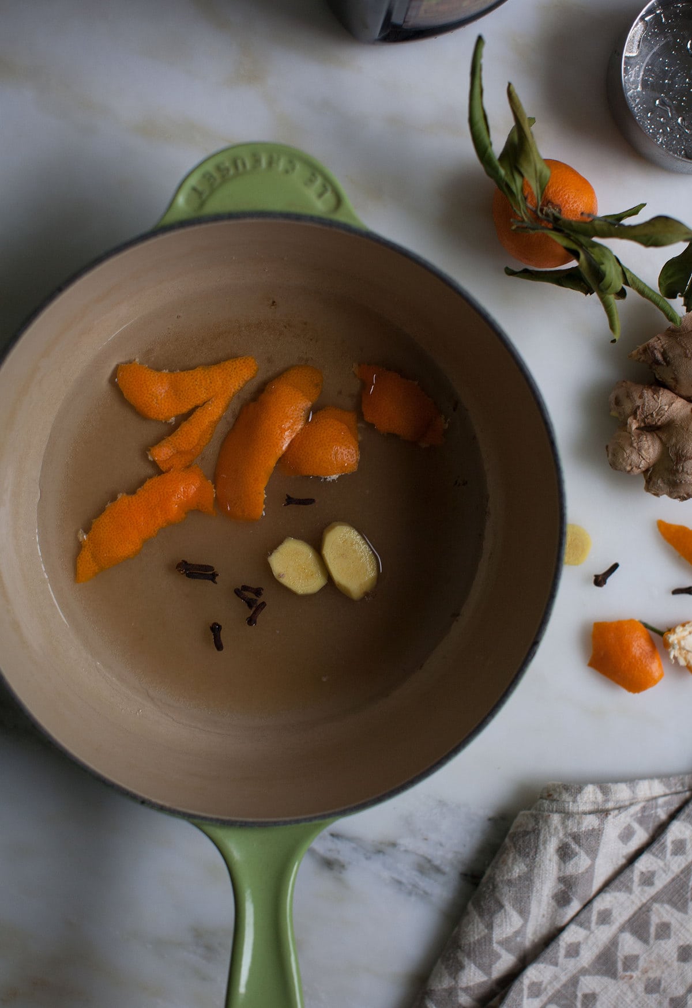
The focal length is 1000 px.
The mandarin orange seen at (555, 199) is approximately 0.046 m in width.
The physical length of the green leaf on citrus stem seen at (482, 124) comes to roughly 0.066 m.
